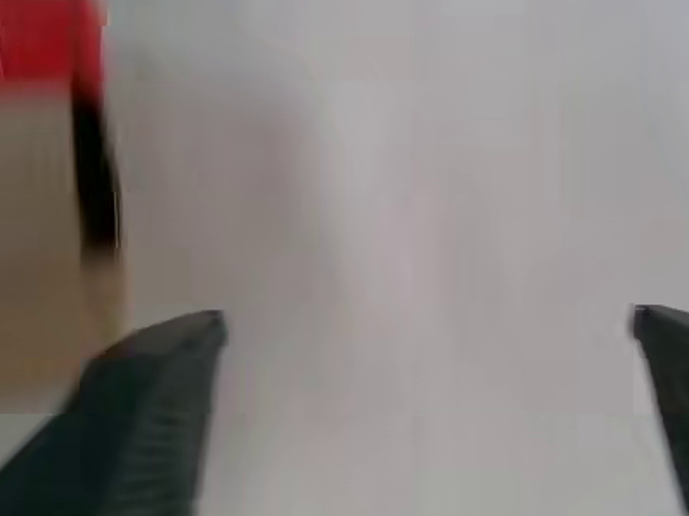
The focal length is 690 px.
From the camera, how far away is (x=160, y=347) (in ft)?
0.26

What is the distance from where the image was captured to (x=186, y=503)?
0.266ft

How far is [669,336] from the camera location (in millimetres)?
88

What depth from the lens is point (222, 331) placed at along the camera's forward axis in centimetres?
10.3

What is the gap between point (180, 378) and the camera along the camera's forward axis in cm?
7.9

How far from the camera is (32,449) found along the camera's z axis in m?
0.06
